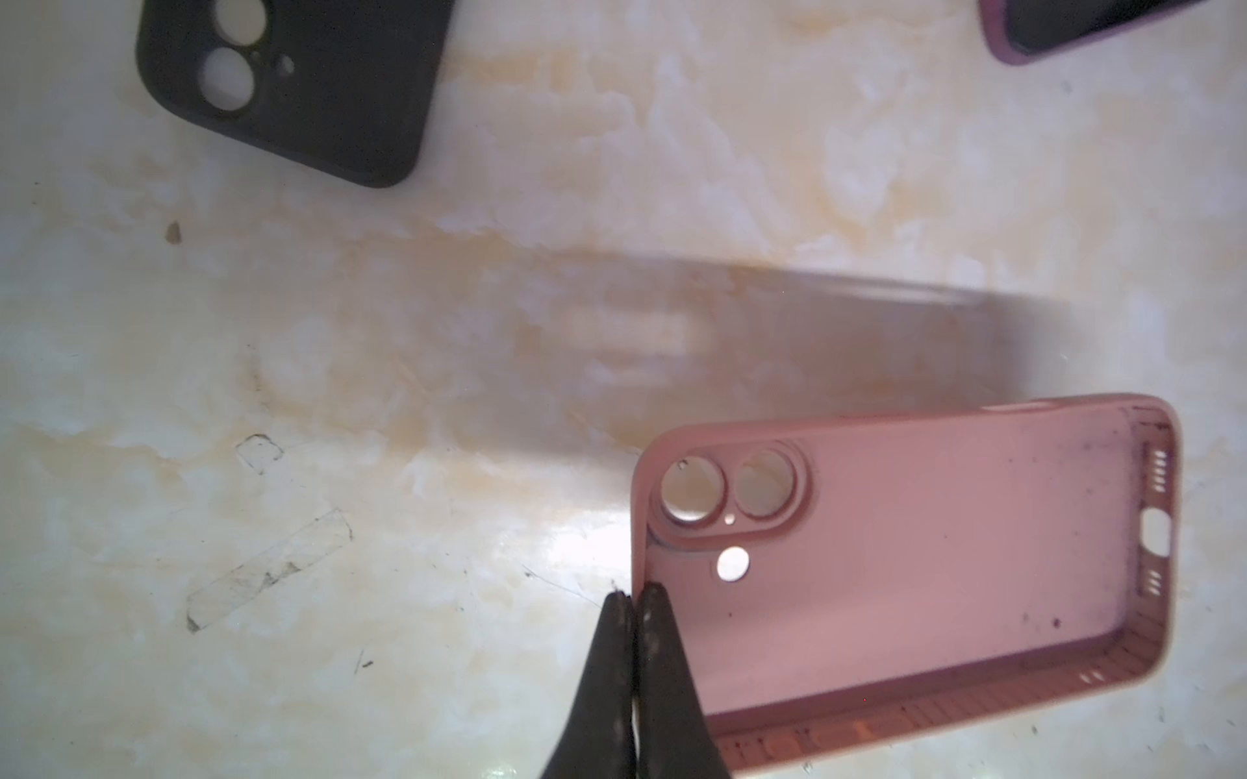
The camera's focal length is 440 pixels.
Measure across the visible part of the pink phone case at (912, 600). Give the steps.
Real size ≈ 7.3 cm
Endpoints: (899, 417), (922, 731)
Size in the image = √((922 - 899)² + (731 - 417)²) = 315 px
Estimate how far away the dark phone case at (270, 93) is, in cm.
12.1
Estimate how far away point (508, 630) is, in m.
0.159
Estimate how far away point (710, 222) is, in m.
0.142
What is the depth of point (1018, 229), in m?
0.145
